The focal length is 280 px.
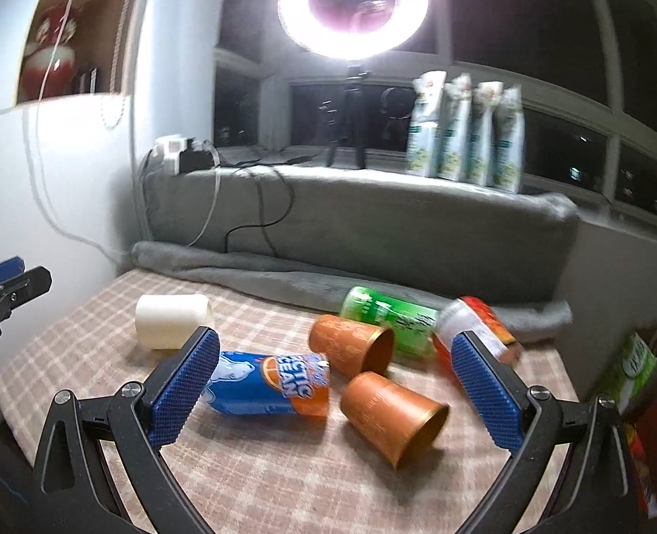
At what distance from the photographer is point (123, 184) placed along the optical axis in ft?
1.63

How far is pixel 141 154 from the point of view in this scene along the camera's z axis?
0.52 m

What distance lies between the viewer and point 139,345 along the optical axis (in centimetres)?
31.9

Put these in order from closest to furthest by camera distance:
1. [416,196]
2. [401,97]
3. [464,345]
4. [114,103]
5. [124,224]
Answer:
[464,345], [416,196], [114,103], [124,224], [401,97]

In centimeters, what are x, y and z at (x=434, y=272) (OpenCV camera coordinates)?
(16.1, 1.0, 40.5)

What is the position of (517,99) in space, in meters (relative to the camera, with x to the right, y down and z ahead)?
(0.362, -0.314, 0.375)

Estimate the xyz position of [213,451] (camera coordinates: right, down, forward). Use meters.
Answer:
(-0.107, 0.173, 0.205)

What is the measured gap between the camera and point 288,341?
0.36m

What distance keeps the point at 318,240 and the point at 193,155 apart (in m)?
0.30

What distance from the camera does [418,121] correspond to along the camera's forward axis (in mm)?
487

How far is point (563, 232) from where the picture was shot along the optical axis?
1.028 ft

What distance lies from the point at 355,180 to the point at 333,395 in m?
0.29

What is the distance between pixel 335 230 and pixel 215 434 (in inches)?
12.66

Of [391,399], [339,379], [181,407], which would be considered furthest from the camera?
[339,379]

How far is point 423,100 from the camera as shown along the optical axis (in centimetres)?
47.2

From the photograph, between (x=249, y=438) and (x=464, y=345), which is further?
(x=249, y=438)

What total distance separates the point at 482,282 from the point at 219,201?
0.46 metres

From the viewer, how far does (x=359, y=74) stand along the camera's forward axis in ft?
1.38

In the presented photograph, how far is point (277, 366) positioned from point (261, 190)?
0.29 metres

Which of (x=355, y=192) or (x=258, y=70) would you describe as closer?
(x=355, y=192)

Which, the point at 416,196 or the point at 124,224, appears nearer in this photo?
the point at 416,196

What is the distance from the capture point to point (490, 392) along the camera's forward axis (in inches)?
2.92

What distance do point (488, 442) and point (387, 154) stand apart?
3.606ft
